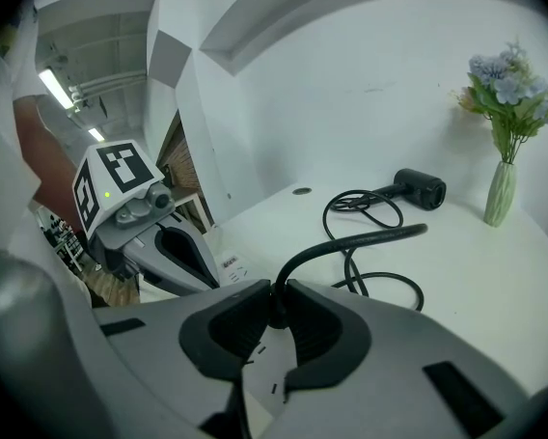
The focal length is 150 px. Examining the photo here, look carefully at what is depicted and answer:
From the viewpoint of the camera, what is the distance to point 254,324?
0.282 feet

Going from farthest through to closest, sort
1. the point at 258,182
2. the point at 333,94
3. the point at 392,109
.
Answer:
the point at 258,182
the point at 333,94
the point at 392,109

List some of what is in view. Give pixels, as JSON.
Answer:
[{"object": "plug", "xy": [276, 309]}]

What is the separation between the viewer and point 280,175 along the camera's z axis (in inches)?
26.43

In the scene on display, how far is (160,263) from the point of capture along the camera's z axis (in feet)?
0.41

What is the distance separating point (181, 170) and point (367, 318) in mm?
2512

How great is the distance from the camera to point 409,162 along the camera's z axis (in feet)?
0.97

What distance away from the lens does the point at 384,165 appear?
0.35 m

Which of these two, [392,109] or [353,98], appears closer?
[392,109]

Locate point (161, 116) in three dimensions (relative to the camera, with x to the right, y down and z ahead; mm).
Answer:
(-1400, -1221, 1286)

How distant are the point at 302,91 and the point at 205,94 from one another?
0.45 m

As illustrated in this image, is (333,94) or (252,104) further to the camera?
(252,104)

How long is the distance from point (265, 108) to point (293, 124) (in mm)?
171

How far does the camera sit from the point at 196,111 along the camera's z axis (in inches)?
22.39

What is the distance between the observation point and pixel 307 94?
39.5cm

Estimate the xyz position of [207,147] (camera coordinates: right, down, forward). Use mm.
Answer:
(-329, -350, 635)

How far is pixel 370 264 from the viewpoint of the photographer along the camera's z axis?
0.18m

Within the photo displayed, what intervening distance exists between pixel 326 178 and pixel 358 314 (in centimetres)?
52.5
